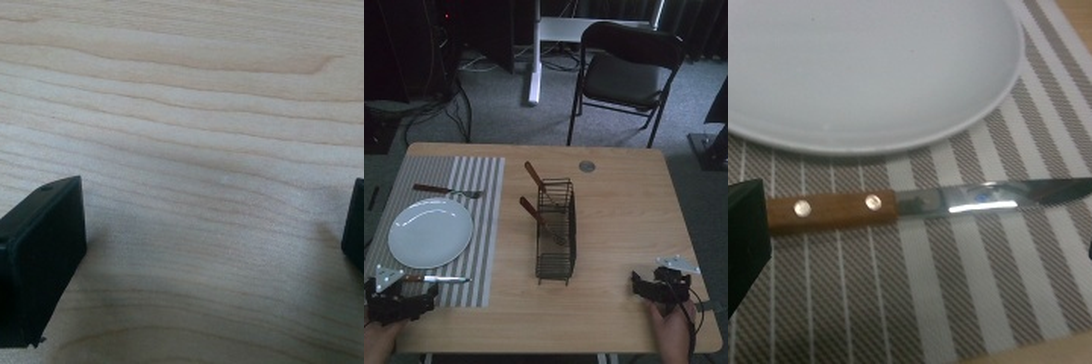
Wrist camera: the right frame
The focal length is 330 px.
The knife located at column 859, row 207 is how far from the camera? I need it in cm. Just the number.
12.5
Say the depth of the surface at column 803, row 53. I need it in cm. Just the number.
17.6
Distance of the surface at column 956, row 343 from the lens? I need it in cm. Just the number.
11.6
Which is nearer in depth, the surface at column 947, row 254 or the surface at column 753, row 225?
surface at column 753, row 225
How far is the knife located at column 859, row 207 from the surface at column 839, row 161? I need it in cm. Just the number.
3.2
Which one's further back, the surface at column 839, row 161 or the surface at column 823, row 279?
surface at column 839, row 161
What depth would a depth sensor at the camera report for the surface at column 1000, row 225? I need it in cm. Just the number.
14.4
